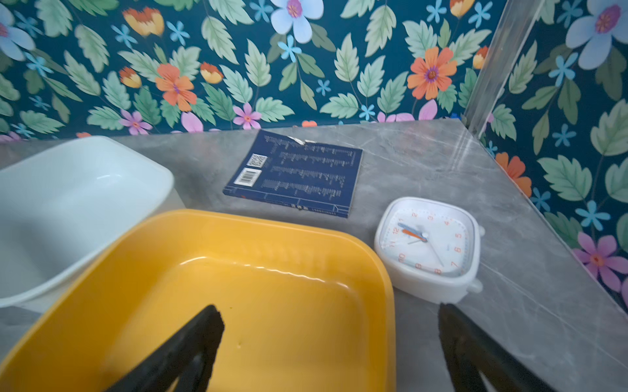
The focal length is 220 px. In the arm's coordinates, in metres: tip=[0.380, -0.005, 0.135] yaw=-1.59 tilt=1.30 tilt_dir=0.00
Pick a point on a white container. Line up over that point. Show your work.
White container: at (77, 193)
Where the gripper would land: (337, 380)
Gap right in the image ≈ -0.387 m
Gap up in the image ≈ 0.206 m
Image right, in the arm's axes = (cos(yaw), sin(yaw)) = (cos(-1.59), sin(-1.59)) = (-0.019, -1.000)
Image up, in the arm's axes = (-sin(yaw), cos(yaw)) = (1.000, -0.019)
Move = gap right × image right + gap up × image up = -0.387 × (-0.019, -1.000) + 0.206 × (1.000, -0.019) = (0.213, 0.383) m
Goal = tip + move = (0.380, -0.005) + (0.213, 0.383) = (0.593, 0.378) m
Distance to move = √(0.213² + 0.383²) = 0.438 m
Lined up already (within 0.02 m)? 0.438 ≥ 0.02, so no
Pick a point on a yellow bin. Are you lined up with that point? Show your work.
Yellow bin: at (295, 283)
Where the gripper would land: (337, 380)
Gap right in the image ≈ -0.040 m
Gap up in the image ≈ 0.072 m
Image right, in the arm's axes = (cos(yaw), sin(yaw)) = (cos(-1.59), sin(-1.59)) = (-0.019, -1.000)
Image up, in the arm's axes = (-sin(yaw), cos(yaw)) = (1.000, -0.019)
Move = gap right × image right + gap up × image up = -0.040 × (-0.019, -1.000) + 0.072 × (1.000, -0.019) = (0.073, 0.039) m
Goal = tip + move = (0.380, -0.005) + (0.073, 0.039) = (0.453, 0.034) m
Distance to move = √(0.073² + 0.039²) = 0.083 m
Lined up (within 0.02 m)? 0.083 ≥ 0.02, so no
